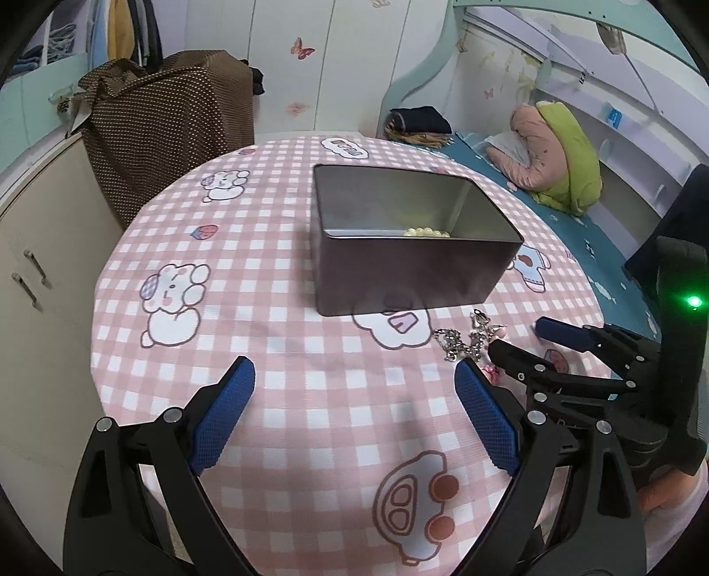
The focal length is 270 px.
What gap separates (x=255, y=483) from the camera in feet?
0.346

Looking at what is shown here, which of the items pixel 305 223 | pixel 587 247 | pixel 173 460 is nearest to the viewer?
pixel 173 460

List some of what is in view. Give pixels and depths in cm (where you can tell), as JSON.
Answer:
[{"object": "silver chain", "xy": [461, 343]}, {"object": "grey metal tin", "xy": [399, 270], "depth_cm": 16.2}]

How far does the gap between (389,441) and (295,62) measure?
1.558 meters

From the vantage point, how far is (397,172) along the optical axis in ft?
0.688

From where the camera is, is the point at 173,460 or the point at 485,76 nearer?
the point at 173,460

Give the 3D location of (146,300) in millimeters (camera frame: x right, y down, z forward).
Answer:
(-163, 12, 167)

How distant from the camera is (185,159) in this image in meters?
0.600

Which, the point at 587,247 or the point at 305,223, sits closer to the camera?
the point at 305,223

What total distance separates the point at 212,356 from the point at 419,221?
0.701ft

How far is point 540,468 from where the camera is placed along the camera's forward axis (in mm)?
46

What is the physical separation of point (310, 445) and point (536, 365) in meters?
0.136

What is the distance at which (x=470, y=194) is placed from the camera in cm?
22.5

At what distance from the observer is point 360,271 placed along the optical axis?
157 millimetres

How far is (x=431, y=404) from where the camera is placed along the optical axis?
15.2 centimetres

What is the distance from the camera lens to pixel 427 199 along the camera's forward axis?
235mm

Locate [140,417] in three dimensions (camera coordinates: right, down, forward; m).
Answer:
(-0.130, 0.080, 0.112)

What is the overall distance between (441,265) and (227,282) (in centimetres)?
15.4
